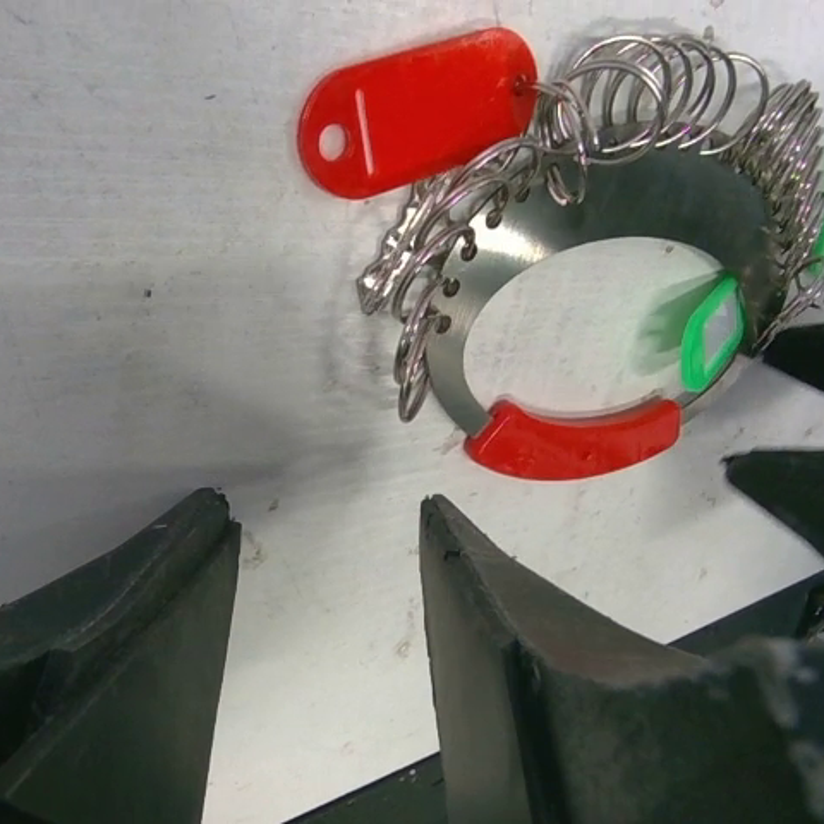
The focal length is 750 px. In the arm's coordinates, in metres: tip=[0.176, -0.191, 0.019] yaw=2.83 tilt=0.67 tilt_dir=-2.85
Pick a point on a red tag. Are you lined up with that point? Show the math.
Red tag: pixel (404, 112)
Going straight down, the gripper lands at: (291, 474)
Gap right in the picture ≈ 0.022 m
Gap up in the picture ≈ 0.071 m
Picture right, in the arm's axes = (cos(yaw), sin(yaw)) = (cos(2.83), sin(2.83)) = (-0.952, 0.307)
Picture up, in the arm's axes = (-sin(yaw), cos(yaw)) = (-0.307, -0.952)
Move = gap right · picture right + gap up · picture up = 0.022 · (-0.952, 0.307) + 0.071 · (-0.307, -0.952) = (-0.043, -0.061) m
Goal = tip + move = (0.176, -0.191) + (-0.043, -0.061) = (0.133, -0.252) m
Distance to move = √((-0.043)² + (-0.061)²) = 0.075 m
Lined up (within 0.02 m)? 0.075 ≥ 0.02, so no
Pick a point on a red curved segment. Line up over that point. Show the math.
Red curved segment: pixel (531, 447)
Going straight down, the gripper lands at: (291, 474)
Gap right in the picture ≈ 0.066 m
Gap up in the picture ≈ -0.012 m (measured parallel to the ground, though from here the point appears above the landing spot)
Picture right, in the arm's axes = (cos(yaw), sin(yaw)) = (cos(2.83), sin(2.83)) = (-0.952, 0.307)
Picture up, in the arm's axes = (-sin(yaw), cos(yaw)) = (-0.307, -0.952)
Move = gap right · picture right + gap up · picture up = 0.066 · (-0.952, 0.307) + (-0.012) · (-0.307, -0.952) = (-0.059, 0.032) m
Goal = tip + move = (0.176, -0.191) + (-0.059, 0.032) = (0.117, -0.159) m
Distance to move = √((-0.059)² + 0.032²) = 0.067 m
Already lined up (within 0.02 m)? 0.067 ≥ 0.02, so no
